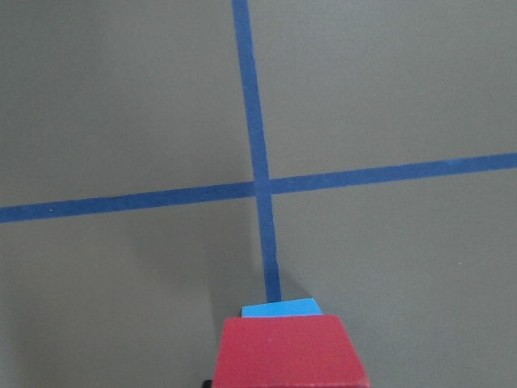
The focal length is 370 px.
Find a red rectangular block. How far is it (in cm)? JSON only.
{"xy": [287, 352], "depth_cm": 14.0}
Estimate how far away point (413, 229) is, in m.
0.252
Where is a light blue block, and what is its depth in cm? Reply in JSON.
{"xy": [280, 308], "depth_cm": 24.3}
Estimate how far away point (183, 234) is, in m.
0.247
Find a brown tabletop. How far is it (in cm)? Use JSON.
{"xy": [120, 97], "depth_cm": 24.0}
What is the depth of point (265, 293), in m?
0.251
